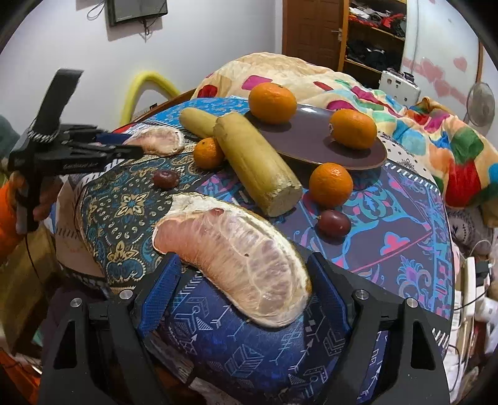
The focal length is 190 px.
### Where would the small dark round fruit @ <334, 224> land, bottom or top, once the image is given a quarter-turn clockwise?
Bottom.

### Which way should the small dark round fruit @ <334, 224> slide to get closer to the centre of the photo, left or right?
Left.

